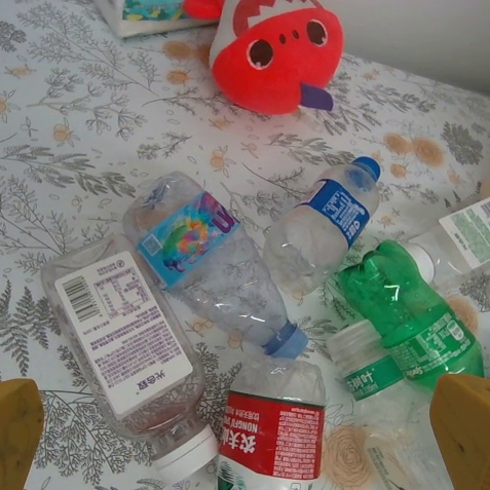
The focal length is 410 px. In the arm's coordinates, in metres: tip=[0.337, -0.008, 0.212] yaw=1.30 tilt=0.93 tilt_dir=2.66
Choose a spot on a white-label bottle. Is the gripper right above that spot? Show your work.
White-label bottle: pixel (124, 349)
Going straight down, the gripper lands at: (162, 428)
Gap right in the picture: about -0.027 m
Gap up in the picture: about 0.044 m
Picture right, in the arm's axes = (cos(yaw), sin(yaw)) = (cos(1.30), sin(1.30)) = (0.267, 0.964)
Picture up, in the arm's axes = (-sin(yaw), cos(yaw)) = (-0.964, 0.267)
Move = gap right * picture right + gap up * picture up = -0.027 * (0.267, 0.964) + 0.044 * (-0.964, 0.267) = (-0.050, -0.014) m
New position = tip + move = (0.337, -0.008) + (-0.050, -0.014) = (0.287, -0.022) m
Length of the move = sqrt((-0.050)^2 + (-0.014)^2) = 0.052 m
Lined up (within 0.02 m)? 0.052 >= 0.02, so no
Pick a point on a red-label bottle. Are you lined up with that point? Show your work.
Red-label bottle: pixel (267, 437)
Going straight down, the gripper lands at: (162, 428)
Gap right in the picture: about 0.055 m
Gap up in the picture: about -0.005 m
Picture right, in the arm's axes = (cos(yaw), sin(yaw)) = (cos(1.30), sin(1.30)) = (0.267, 0.964)
Picture up, in the arm's axes = (-sin(yaw), cos(yaw)) = (-0.964, 0.267)
Move = gap right * picture right + gap up * picture up = 0.055 * (0.267, 0.964) + (-0.005) * (-0.964, 0.267) = (0.020, 0.052) m
New position = tip + move = (0.337, -0.008) + (0.020, 0.052) = (0.357, 0.044) m
Length of the move = sqrt(0.020^2 + 0.052^2) = 0.056 m
Lined up (within 0.02 m)? 0.056 >= 0.02, so no
